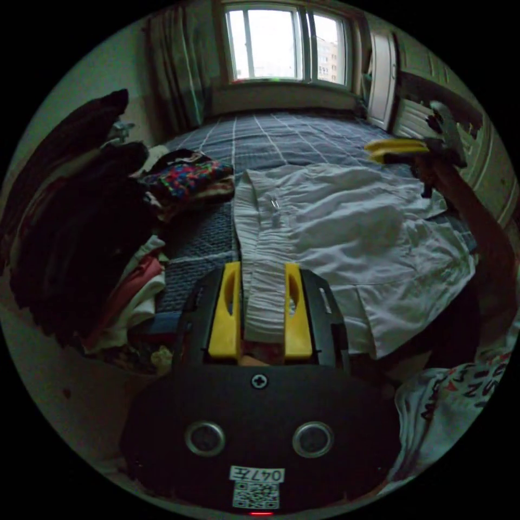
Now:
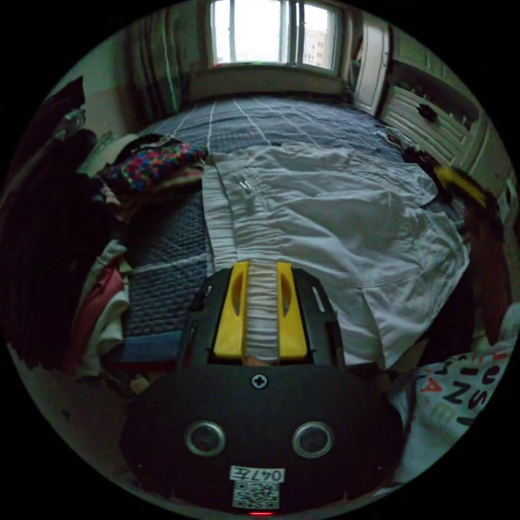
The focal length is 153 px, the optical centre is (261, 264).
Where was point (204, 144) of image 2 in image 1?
[229, 161]
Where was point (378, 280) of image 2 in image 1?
[372, 280]
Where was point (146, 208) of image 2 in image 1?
[182, 212]
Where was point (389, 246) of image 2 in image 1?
[386, 251]
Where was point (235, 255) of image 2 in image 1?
[254, 255]
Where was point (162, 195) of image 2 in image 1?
[197, 203]
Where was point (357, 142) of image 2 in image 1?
[367, 159]
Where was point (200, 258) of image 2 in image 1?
[227, 254]
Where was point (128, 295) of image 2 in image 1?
[164, 279]
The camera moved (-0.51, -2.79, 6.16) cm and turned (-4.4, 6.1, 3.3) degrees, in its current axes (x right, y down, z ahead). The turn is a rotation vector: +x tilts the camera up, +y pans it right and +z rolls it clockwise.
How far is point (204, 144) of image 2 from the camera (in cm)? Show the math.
Same point in image 1: (229, 161)
Lens distortion: too large to triangulate
Depth ≈ 42.1 cm
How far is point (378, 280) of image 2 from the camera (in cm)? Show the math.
Same point in image 1: (372, 280)
Lens distortion: too large to triangulate
Depth ≈ 20.3 cm
